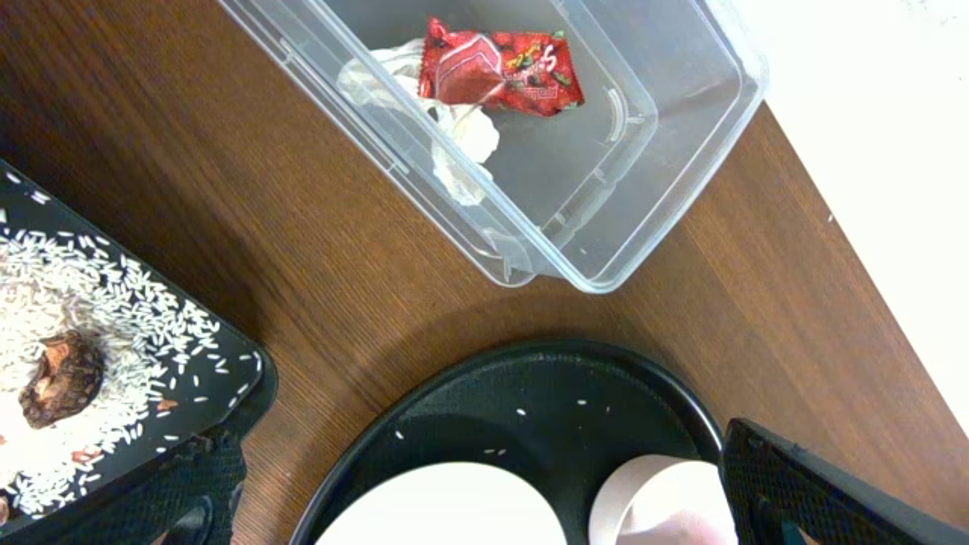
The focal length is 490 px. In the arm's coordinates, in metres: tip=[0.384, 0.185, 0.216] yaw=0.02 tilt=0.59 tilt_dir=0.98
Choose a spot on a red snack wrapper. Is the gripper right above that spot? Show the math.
Red snack wrapper: at (500, 68)
Where the gripper would land: (354, 332)
Gap right in the image ≈ 0.081 m
Gap up in the image ≈ 0.165 m
Image right, in the arm's axes = (cos(yaw), sin(yaw)) = (cos(0.02), sin(0.02)) = (1.000, 0.020)
Image up, in the arm's axes = (-sin(yaw), cos(yaw)) = (-0.020, 1.000)
Move = gap right × image right + gap up × image up = 0.081 × (1.000, 0.020) + 0.165 × (-0.020, 1.000) = (0.078, 0.167) m
Goal = tip + move = (0.384, 0.185) + (0.078, 0.167) = (0.462, 0.352) m
Length of the move = √(0.078² + 0.167²) = 0.184 m
Lined up (within 0.02 m)? 0.184 ≥ 0.02, so no
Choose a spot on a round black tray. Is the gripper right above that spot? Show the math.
Round black tray: at (610, 409)
Where the gripper would land: (354, 332)
Gap right in the image ≈ 0.190 m
Gap up in the image ≈ -0.063 m
Image right, in the arm's axes = (cos(yaw), sin(yaw)) = (cos(0.02), sin(0.02)) = (1.000, 0.020)
Image up, in the arm's axes = (-sin(yaw), cos(yaw)) = (-0.020, 1.000)
Move = gap right × image right + gap up × image up = 0.190 × (1.000, 0.020) + (-0.063) × (-0.020, 1.000) = (0.191, -0.059) m
Goal = tip + move = (0.384, 0.185) + (0.191, -0.059) = (0.575, 0.126) m
Length of the move = √(0.191² + (-0.059)²) = 0.200 m
Lined up (within 0.02 m)? 0.200 ≥ 0.02, so no
